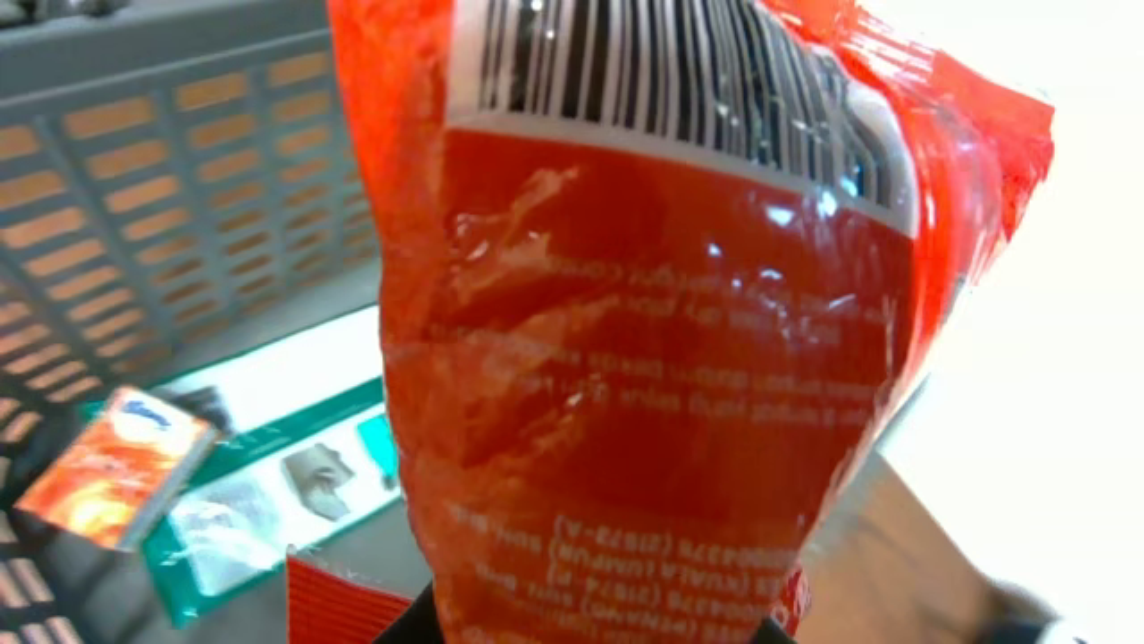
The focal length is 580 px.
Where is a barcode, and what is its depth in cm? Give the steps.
Pixel: (685, 74)
Endpoints: (455, 35), (855, 112)
Size in the image = sqrt((855 - 455)^2 + (112 - 35)^2) = 407 px
Physical size: about 4.1 cm
Distance = focal length * physical size / size in the image = 580 * 4.1 / 407 = 5.8 cm
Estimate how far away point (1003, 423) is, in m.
0.52
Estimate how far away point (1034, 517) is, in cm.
54.2
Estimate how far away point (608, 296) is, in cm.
5.4
